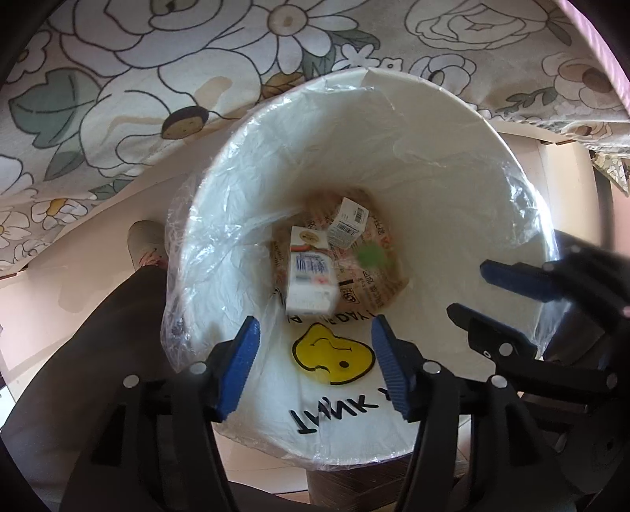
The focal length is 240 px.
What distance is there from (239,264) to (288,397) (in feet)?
0.347

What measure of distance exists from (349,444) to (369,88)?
231 mm

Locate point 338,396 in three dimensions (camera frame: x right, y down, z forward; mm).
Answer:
(19, 122, 194)

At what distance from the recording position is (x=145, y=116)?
6.4 cm

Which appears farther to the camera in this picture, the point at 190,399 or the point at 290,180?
the point at 290,180

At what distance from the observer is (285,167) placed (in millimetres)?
159

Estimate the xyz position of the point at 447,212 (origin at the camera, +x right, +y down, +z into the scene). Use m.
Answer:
(0.123, -0.047, 0.202)

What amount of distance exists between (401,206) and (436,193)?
8.4 cm

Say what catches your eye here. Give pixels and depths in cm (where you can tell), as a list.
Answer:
- floral cloth [130, 87]
- bin [453, 129]: 11.9 cm
- shoe [146, 244]: 31.2 cm
- carton [311, 281]: 23.9 cm

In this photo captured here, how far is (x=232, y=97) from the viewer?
0.290 feet

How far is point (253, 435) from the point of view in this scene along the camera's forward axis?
11.0cm

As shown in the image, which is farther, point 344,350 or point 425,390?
point 344,350

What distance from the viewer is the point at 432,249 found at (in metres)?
0.265

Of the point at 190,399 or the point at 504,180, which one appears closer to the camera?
the point at 190,399

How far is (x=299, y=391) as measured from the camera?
177 mm

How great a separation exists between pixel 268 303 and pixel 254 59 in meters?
0.204

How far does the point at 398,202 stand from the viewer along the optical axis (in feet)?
0.928

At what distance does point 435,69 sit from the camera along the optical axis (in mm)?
92
